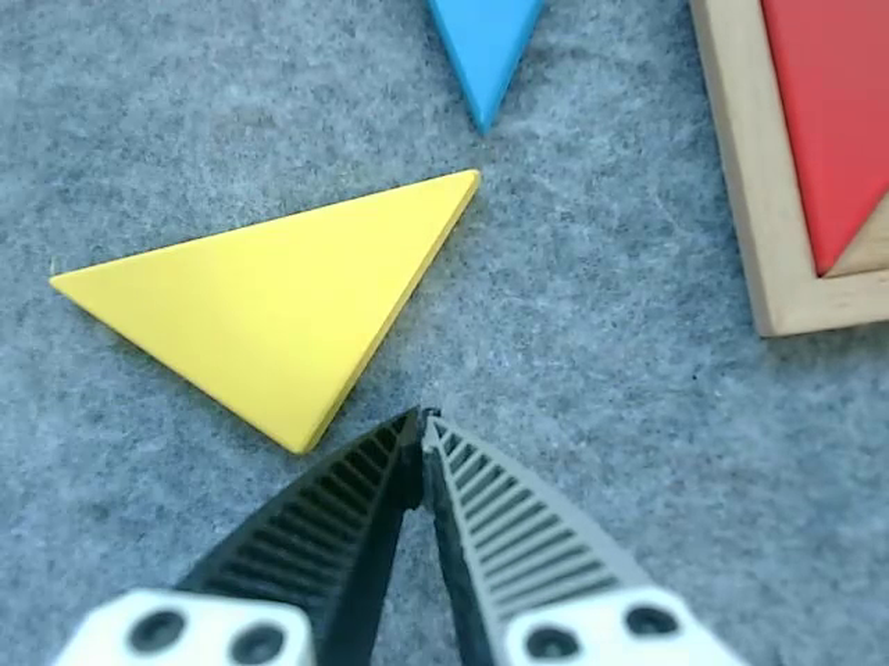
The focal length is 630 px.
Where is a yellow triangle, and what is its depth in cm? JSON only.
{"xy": [278, 311], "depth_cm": 12.4}
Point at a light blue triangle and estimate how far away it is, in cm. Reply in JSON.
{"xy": [484, 43], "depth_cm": 12.3}
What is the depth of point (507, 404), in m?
0.127
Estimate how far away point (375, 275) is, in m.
0.123
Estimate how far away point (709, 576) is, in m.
0.122
